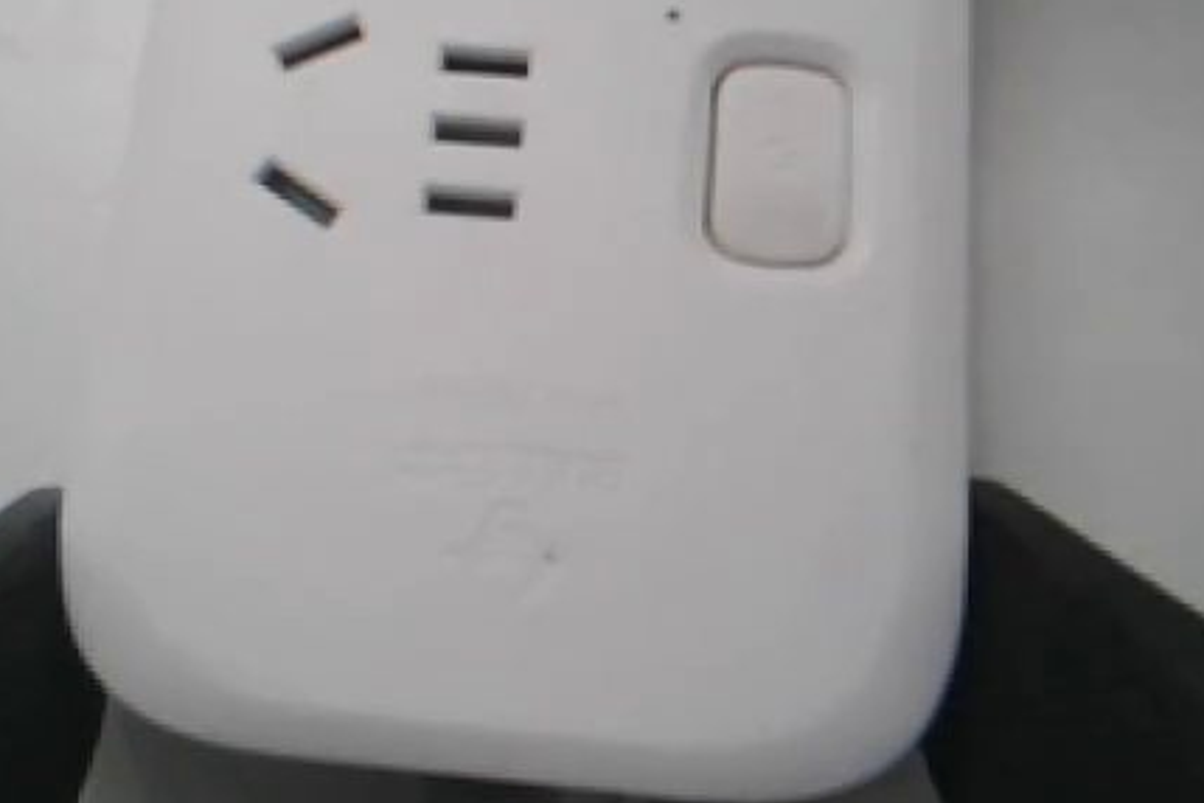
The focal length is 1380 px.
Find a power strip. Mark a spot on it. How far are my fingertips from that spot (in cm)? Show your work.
Where the fingertips would meet: pixel (519, 640), depth ≈ 12.0 cm
Power strip: pixel (534, 363), depth ≈ 11.2 cm
Forward = object depth − fingertip depth = 11.2 − 12.0 = -0.8 cm
Right of the fingertips ≈ 0.1 cm
Down from the fingertips ≈ -2.4 cm
Distance = √(forward² + right² + down²) = √((-0.8)² + 0.1² + (-2.4)²) = 2.5 cm
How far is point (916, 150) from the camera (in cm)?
11.7
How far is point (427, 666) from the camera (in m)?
0.105
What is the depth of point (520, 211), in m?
0.117
